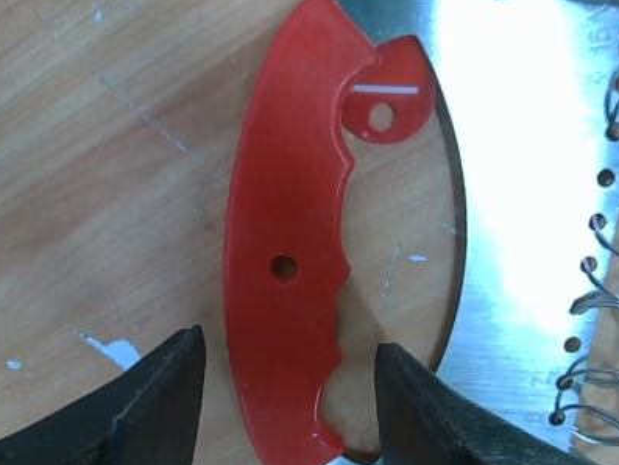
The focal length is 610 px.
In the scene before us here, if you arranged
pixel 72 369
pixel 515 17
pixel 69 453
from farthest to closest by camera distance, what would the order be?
pixel 72 369
pixel 515 17
pixel 69 453

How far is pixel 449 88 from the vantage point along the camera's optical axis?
0.137 m

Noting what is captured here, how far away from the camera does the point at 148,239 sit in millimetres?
148

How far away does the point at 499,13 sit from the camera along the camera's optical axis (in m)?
0.133

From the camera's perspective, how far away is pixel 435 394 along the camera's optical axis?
10.5 cm

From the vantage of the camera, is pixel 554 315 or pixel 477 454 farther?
pixel 554 315

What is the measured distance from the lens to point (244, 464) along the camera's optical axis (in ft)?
0.521

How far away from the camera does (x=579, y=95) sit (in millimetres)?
136

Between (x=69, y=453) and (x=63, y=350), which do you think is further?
(x=63, y=350)

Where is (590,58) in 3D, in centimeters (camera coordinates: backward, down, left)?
(-13.5, -3.7, -6.0)

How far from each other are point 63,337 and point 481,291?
105 millimetres

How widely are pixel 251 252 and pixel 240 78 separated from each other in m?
0.039

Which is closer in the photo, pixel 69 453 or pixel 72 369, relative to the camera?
pixel 69 453

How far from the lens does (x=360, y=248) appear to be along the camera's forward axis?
14.7 cm

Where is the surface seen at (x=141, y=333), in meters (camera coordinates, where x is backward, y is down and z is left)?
(-0.152, 0.026, 0.043)

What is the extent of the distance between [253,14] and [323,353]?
0.260 feet

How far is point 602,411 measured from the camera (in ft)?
0.502

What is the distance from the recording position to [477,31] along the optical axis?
13.4cm

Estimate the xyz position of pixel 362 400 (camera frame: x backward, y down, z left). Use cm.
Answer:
(-15.5, 4.3, -1.4)

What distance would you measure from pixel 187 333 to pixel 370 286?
0.045m

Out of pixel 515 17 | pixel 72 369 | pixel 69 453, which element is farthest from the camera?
pixel 72 369

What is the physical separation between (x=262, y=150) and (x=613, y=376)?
10.4 centimetres

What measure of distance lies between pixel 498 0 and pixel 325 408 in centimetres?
10.3
